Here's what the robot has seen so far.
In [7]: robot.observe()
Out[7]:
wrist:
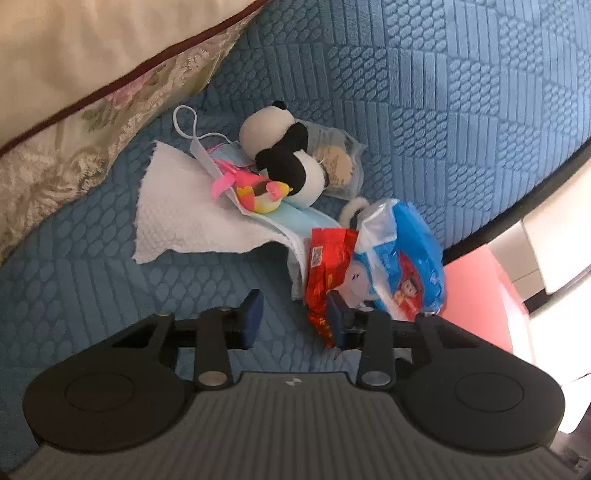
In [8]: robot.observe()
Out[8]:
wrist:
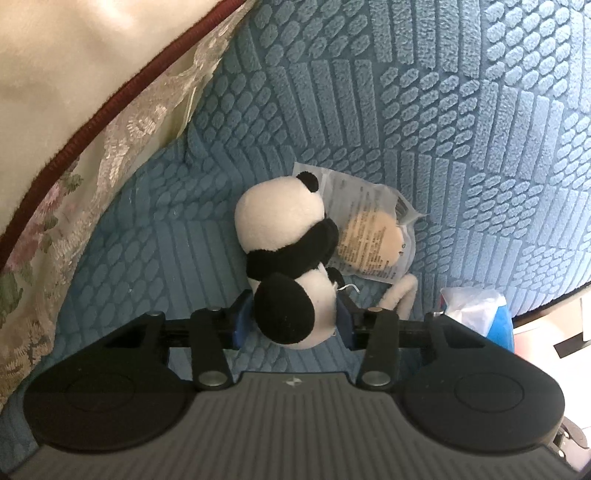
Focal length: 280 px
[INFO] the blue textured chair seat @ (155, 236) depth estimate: 6.0 in
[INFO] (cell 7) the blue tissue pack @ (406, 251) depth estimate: 10.1 in
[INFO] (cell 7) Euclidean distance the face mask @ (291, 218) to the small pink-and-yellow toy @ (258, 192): 1.4 in
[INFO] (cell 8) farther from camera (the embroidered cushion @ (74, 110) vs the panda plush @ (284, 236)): The panda plush
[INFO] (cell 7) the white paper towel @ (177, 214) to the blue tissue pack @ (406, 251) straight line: 8.1 in
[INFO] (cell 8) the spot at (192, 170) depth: 6.9 in
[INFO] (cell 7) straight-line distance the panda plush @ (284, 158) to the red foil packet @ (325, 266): 3.4 in
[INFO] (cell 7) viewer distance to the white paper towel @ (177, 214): 7.0 in
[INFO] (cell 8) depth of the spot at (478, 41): 3.5 in
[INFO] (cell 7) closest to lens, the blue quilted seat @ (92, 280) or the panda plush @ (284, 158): The blue quilted seat
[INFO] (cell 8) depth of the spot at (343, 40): 4.3 in
